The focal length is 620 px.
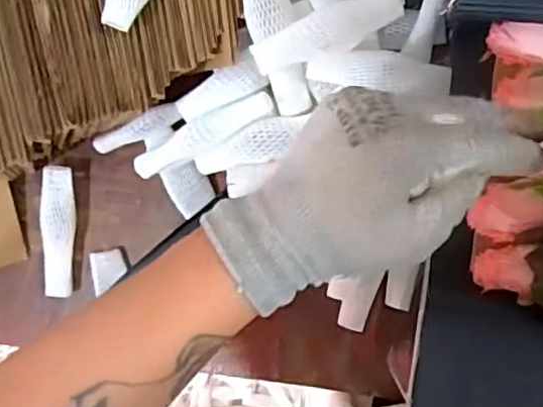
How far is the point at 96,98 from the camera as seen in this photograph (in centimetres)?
40.6

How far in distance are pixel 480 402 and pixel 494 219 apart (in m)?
0.10

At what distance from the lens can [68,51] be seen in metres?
0.41

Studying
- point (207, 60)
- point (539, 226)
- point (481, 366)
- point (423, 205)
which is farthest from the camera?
point (207, 60)

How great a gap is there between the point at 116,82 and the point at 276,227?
18.1cm

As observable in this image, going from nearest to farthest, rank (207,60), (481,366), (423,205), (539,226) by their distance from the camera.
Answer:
1. (423,205)
2. (539,226)
3. (481,366)
4. (207,60)

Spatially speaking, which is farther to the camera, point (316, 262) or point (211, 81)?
point (211, 81)

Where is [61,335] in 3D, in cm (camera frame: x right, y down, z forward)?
(-9.0, 5.7, 30.4)

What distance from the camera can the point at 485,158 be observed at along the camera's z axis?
0.818 feet

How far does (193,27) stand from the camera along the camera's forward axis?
390mm

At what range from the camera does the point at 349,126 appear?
26.2 centimetres

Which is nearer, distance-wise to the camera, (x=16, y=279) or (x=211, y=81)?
(x=211, y=81)

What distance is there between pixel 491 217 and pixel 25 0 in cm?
30.8

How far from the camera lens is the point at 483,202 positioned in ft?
1.04

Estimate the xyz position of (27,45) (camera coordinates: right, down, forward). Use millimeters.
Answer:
(-145, -98, 409)

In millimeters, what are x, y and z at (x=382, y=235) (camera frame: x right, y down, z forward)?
(47, 13, 261)

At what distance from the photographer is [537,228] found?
30.7 cm

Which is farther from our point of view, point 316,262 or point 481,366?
point 481,366

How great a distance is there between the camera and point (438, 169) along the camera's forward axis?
24.8cm

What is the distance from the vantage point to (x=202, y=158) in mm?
406

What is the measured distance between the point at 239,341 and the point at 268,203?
203 millimetres

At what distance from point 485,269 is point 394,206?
0.328 ft

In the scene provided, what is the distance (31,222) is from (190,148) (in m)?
0.15
